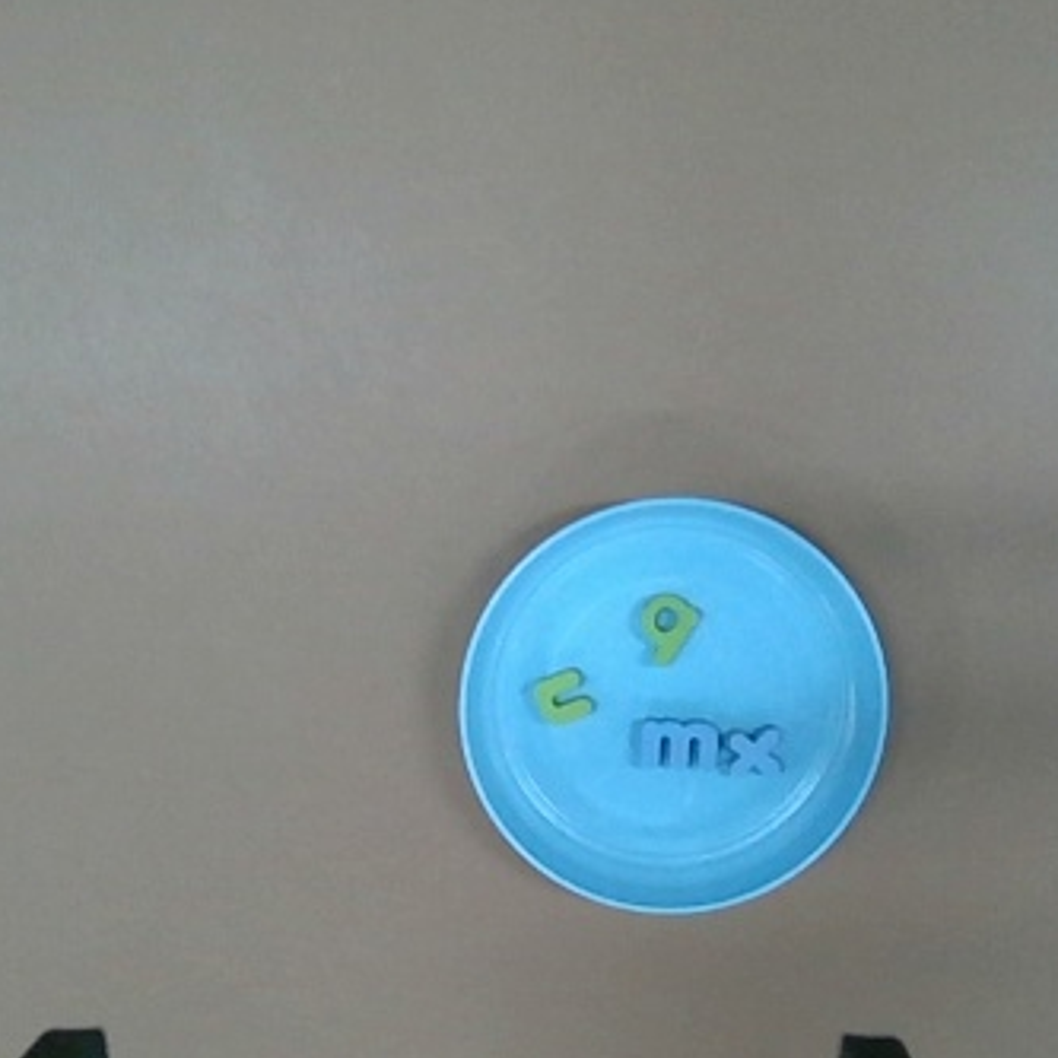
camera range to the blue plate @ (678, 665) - 23.4 in
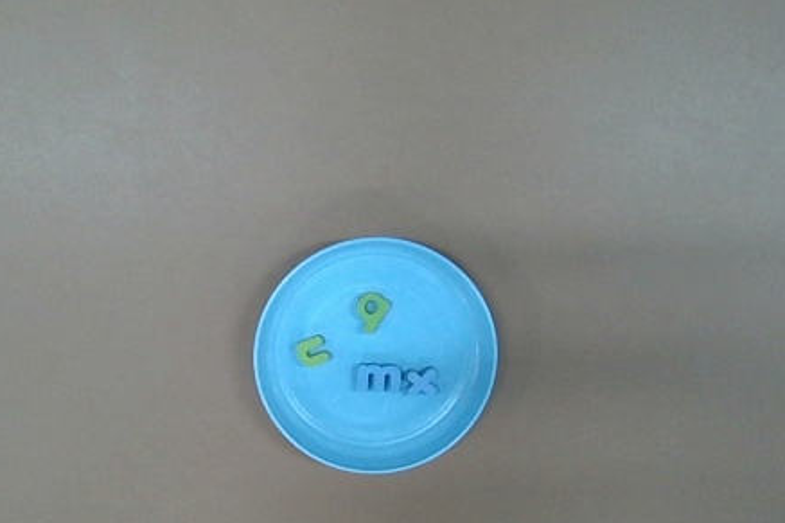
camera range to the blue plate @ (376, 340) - 23.3 in
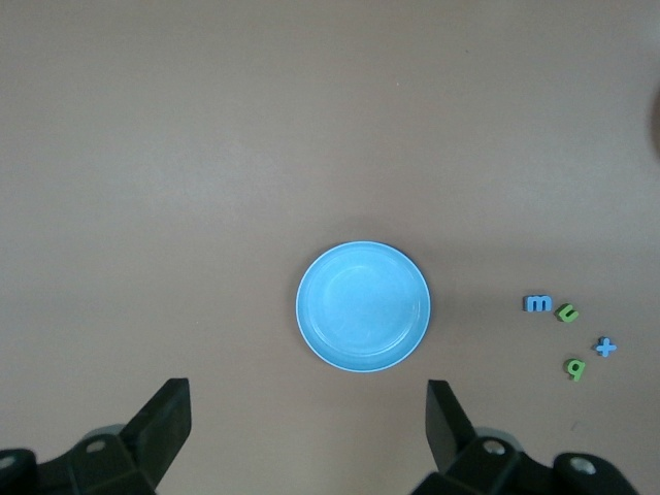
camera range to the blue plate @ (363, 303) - 24.2 in
